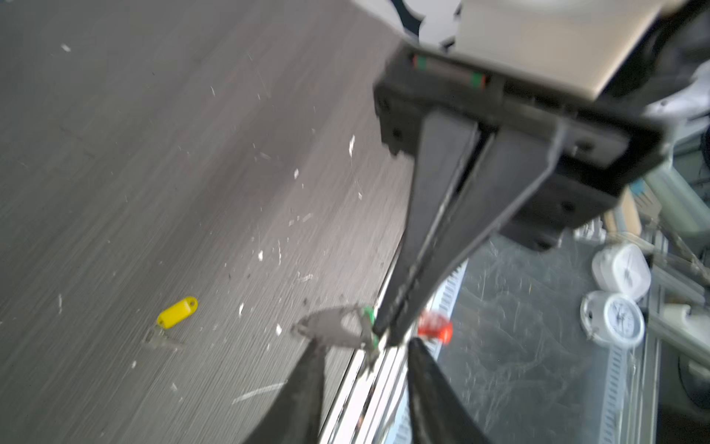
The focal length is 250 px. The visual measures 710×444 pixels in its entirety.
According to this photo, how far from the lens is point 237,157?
40.5 cm

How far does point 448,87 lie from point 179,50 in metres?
0.524

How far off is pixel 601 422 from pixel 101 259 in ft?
2.732

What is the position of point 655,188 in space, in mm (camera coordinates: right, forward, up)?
(605, 513, 46)

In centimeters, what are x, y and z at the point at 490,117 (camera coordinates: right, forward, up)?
(4.4, 8.6, 3.1)

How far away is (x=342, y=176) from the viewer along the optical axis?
0.438 m

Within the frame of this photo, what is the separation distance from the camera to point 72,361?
307mm

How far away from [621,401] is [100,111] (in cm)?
99.5

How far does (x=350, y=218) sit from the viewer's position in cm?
42.5

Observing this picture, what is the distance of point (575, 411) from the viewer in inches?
17.05

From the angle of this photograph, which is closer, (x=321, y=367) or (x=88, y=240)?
(x=321, y=367)

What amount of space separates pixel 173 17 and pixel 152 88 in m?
0.138

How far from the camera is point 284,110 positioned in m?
0.440

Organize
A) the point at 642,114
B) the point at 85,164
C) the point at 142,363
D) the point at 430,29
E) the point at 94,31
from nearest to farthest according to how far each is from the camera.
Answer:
the point at 642,114, the point at 142,363, the point at 85,164, the point at 94,31, the point at 430,29

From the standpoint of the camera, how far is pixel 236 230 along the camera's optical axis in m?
0.380

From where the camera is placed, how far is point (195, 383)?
0.329 m

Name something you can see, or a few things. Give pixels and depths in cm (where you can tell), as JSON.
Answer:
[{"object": "yellow-tagged key", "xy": [178, 312], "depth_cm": 33.7}, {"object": "green-tagged key", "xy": [370, 315]}]

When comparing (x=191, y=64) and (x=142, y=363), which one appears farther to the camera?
(x=191, y=64)
